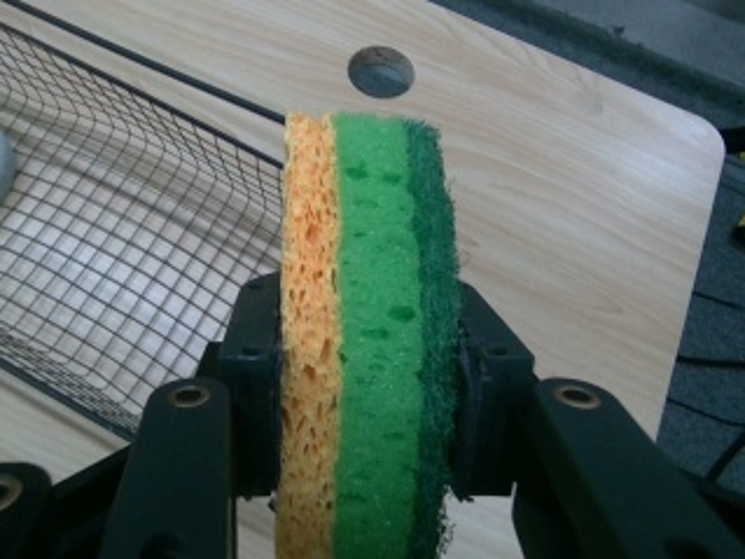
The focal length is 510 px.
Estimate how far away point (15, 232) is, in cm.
31.1
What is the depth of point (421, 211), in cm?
8.0
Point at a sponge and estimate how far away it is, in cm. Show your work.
Position in the image: (370, 298)
Edge pixels: (282, 336), (455, 339)
Size in pixels = √((455 − 282)² + (339 − 336)²) = 173 px
Physical size ≈ 2.6 cm
Depth = focal length × physical size / size in pixels = 510 × 2.6 / 173 = 7.7 cm
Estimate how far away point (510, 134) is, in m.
0.360
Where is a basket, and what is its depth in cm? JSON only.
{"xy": [82, 288], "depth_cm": 30.1}
